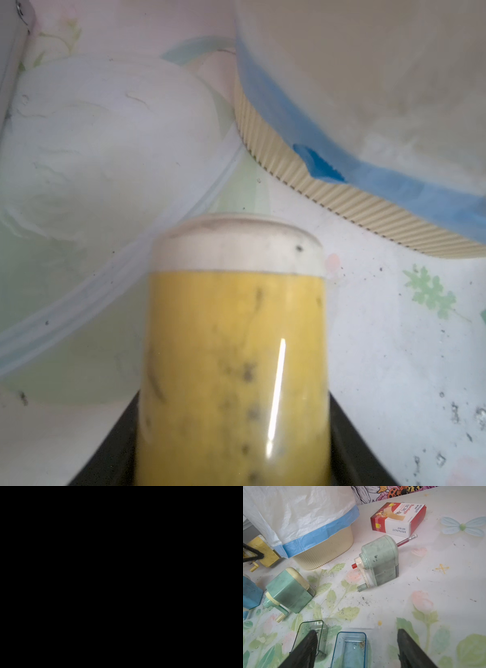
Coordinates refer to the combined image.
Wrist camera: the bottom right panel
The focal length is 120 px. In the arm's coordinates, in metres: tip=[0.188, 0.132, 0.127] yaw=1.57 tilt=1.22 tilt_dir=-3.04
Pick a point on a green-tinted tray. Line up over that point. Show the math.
Green-tinted tray: pixel (319, 625)
Where the gripper would land: (378, 658)
Error right in the image ≈ -0.111 m
Error up in the image ≈ 0.052 m
Image right, in the arm's axes = (cos(yaw), sin(yaw)) = (cos(1.57), sin(1.57)) = (0.001, 1.000)
Image up, in the arm's axes = (-sin(yaw), cos(yaw)) = (-1.000, 0.001)
Move = error right × image right + error up × image up = -0.111 × (0.001, 1.000) + 0.052 × (-1.000, 0.001) = (-0.052, -0.111) m
Target = tip + move = (0.188, 0.132) + (-0.052, -0.111) = (0.136, 0.021) m
Distance to move = √((-0.052)² + (-0.111)²) = 0.123 m
Lined up before moving (within 0.02 m)? 0.123 ≥ 0.02, so no
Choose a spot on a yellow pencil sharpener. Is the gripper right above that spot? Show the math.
Yellow pencil sharpener: pixel (264, 550)
Where the gripper would land: (378, 658)
Error right in the image ≈ -0.327 m
Error up in the image ≈ 0.267 m
Image right, in the arm's axes = (cos(yaw), sin(yaw)) = (cos(1.57), sin(1.57)) = (0.001, 1.000)
Image up, in the arm's axes = (-sin(yaw), cos(yaw)) = (-1.000, 0.001)
Move = error right × image right + error up × image up = -0.327 × (0.001, 1.000) + 0.267 × (-1.000, 0.001) = (-0.267, -0.327) m
Target = tip + move = (0.188, 0.132) + (-0.267, -0.327) = (-0.079, -0.195) m
Distance to move = √((-0.267)² + (-0.327)²) = 0.422 m
Lined up (within 0.02 m)? 0.422 ≥ 0.02, so no
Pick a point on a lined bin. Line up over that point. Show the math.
Lined bin: pixel (292, 501)
Where the gripper would land: (378, 658)
Error right in the image ≈ -0.103 m
Error up in the image ≈ 0.190 m
Image right, in the arm's axes = (cos(yaw), sin(yaw)) = (cos(1.57), sin(1.57)) = (0.001, 1.000)
Image up, in the arm's axes = (-sin(yaw), cos(yaw)) = (-1.000, 0.001)
Move = error right × image right + error up × image up = -0.103 × (0.001, 1.000) + 0.190 × (-1.000, 0.001) = (-0.190, -0.103) m
Target = tip + move = (0.188, 0.132) + (-0.190, -0.103) = (-0.002, 0.029) m
Distance to move = √((-0.190)² + (-0.103)²) = 0.216 m
Lined up before moving (within 0.02 m)? 0.216 ≥ 0.02, so no
